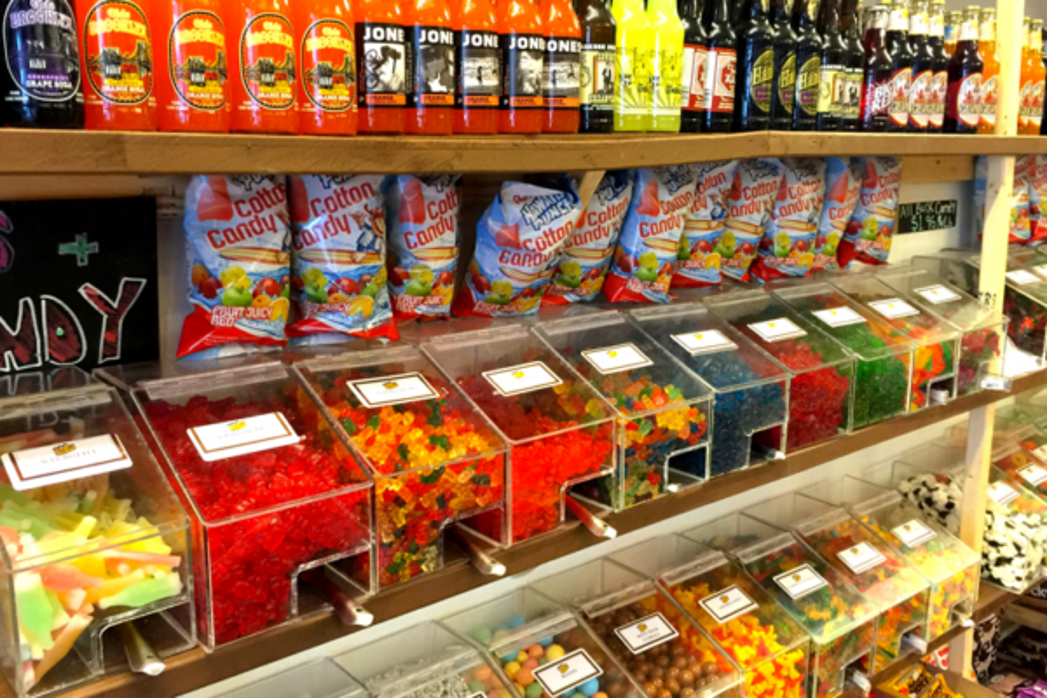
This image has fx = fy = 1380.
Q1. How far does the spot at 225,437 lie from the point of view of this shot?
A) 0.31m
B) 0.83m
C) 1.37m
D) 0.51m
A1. C) 1.37m

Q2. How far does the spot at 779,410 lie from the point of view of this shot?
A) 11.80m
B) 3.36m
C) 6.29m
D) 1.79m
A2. D) 1.79m

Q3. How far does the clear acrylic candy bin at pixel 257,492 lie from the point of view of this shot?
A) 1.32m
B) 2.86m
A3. A) 1.32m

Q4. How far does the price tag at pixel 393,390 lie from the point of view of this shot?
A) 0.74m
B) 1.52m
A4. B) 1.52m

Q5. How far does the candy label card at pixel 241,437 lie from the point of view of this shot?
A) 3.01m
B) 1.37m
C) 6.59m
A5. B) 1.37m

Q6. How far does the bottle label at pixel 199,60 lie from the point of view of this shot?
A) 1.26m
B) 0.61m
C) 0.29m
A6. A) 1.26m

